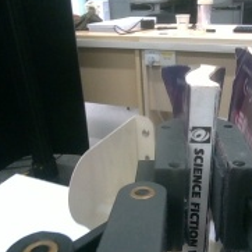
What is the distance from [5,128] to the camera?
157.9cm

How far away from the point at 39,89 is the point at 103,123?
3.084ft

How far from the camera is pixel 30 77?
1.464 m

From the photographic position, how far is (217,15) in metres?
3.937

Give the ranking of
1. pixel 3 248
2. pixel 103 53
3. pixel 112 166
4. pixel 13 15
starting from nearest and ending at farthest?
pixel 112 166 → pixel 3 248 → pixel 13 15 → pixel 103 53

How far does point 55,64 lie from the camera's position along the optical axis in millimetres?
1440

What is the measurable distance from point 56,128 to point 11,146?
26.0cm

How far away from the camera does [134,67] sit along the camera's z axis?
165.3cm

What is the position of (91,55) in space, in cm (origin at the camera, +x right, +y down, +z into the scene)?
(-18.8, -39.9, 173.9)

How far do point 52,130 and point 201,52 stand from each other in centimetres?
84.4

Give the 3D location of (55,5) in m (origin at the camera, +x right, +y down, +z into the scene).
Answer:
(-0.294, -0.513, 1.324)

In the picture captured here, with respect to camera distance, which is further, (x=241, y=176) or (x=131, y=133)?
(x=131, y=133)

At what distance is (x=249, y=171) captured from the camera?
0.074 meters

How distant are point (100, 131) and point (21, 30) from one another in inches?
41.68

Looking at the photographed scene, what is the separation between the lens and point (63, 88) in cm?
148.2

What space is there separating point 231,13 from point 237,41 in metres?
2.854

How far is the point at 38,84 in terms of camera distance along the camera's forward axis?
1.508 meters

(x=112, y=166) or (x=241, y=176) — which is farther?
(x=112, y=166)

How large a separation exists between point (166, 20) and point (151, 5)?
9.975ft

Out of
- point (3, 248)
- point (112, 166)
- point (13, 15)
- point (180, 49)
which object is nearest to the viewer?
point (112, 166)

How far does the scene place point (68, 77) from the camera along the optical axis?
1449 mm

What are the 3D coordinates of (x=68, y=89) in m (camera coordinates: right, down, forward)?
(-0.262, -0.171, 1.477)

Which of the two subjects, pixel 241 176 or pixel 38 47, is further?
pixel 38 47
